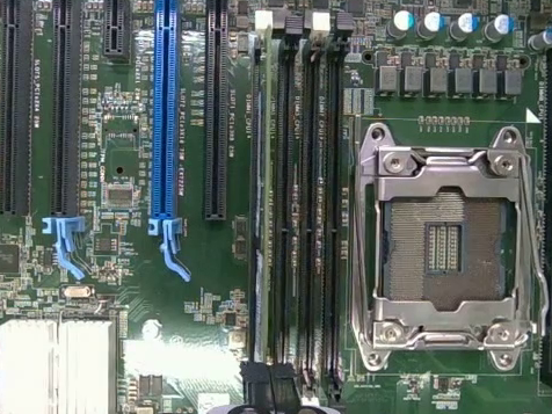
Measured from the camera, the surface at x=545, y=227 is 200 millimeters away.
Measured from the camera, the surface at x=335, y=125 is 191 millimeters away.
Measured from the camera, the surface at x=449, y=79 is 195 millimeters away.
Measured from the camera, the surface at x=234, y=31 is 189 millimeters away.
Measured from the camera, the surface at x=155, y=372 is 187 millimeters away.
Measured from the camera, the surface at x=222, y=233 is 189 millimeters away.
